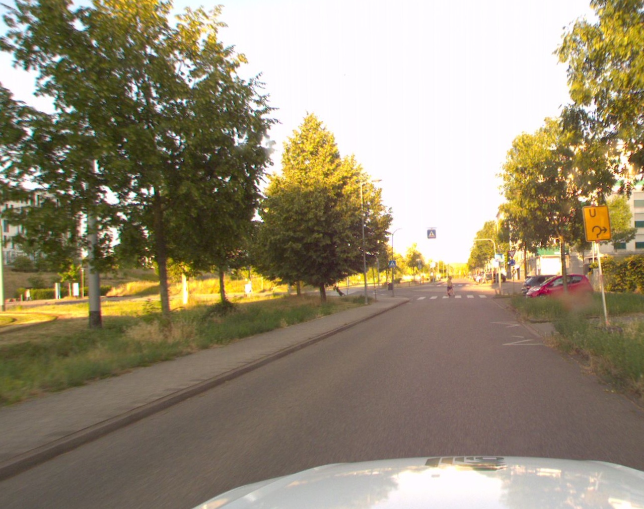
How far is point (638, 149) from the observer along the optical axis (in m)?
8.04

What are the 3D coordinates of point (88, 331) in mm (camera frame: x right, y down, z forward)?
(-6866, 2414, 17567)

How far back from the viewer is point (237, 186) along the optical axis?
38.6 feet

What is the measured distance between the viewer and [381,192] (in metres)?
30.2

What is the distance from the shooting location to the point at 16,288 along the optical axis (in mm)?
86794

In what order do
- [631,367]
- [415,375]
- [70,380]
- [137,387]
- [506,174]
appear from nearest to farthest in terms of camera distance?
1. [631,367]
2. [415,375]
3. [137,387]
4. [70,380]
5. [506,174]

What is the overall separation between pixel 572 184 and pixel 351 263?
44.6 feet

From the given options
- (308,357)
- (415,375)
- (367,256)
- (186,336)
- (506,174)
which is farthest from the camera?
(367,256)

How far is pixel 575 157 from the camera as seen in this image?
10076 mm

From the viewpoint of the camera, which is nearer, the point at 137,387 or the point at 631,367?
the point at 631,367

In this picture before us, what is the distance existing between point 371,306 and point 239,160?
16.4 meters

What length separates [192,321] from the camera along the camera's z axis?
13.4m

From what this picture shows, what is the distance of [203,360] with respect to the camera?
10.0 m

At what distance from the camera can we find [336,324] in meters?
16.5

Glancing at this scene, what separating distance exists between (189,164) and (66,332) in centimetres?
788

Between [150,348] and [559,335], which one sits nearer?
[559,335]

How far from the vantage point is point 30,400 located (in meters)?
7.35

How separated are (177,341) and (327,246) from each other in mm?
17924

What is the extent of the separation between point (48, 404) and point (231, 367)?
2718mm

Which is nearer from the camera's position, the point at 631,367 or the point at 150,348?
the point at 631,367

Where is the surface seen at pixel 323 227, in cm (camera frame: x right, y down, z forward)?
(38, -148, 2848)

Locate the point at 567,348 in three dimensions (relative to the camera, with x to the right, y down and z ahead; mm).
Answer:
(4776, 1818, 8527)

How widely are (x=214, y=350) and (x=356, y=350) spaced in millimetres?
3078
